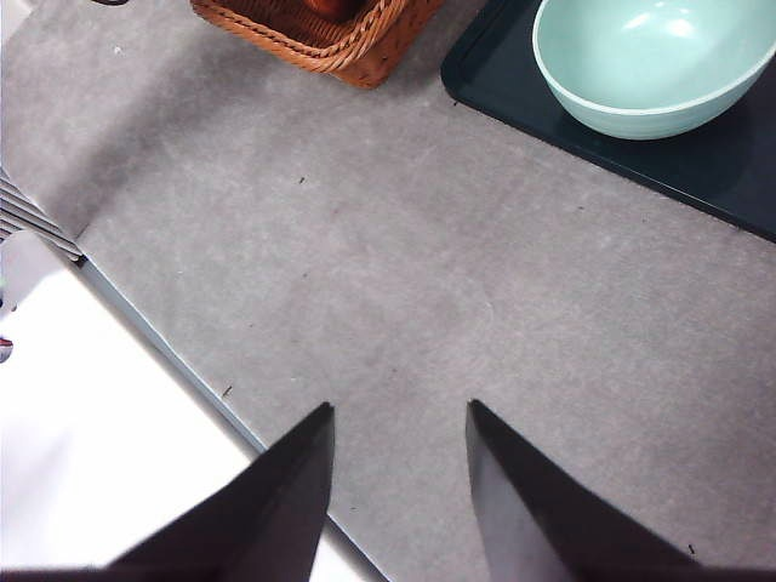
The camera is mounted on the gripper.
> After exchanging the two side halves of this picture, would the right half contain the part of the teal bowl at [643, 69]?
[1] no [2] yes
[1]
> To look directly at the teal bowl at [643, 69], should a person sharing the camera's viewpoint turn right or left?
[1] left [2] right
[2]
